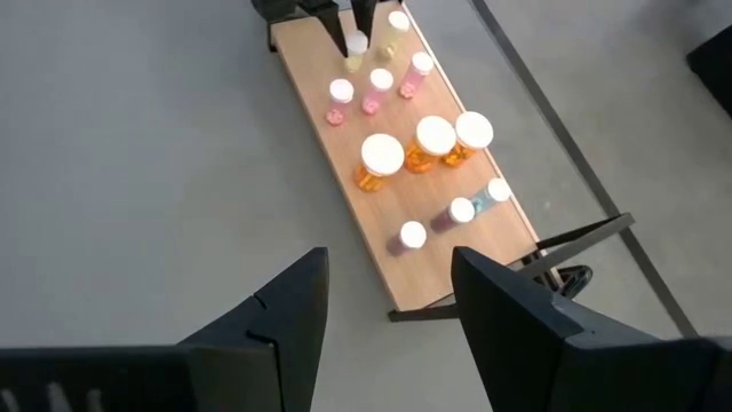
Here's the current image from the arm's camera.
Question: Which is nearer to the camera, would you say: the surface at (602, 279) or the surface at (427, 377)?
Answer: surface at (427, 377)

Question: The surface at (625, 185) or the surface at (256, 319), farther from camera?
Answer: surface at (625, 185)

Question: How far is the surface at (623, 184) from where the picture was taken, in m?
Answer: 1.64

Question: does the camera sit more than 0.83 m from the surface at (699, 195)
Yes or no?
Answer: Yes

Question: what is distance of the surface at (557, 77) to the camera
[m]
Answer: 1.77

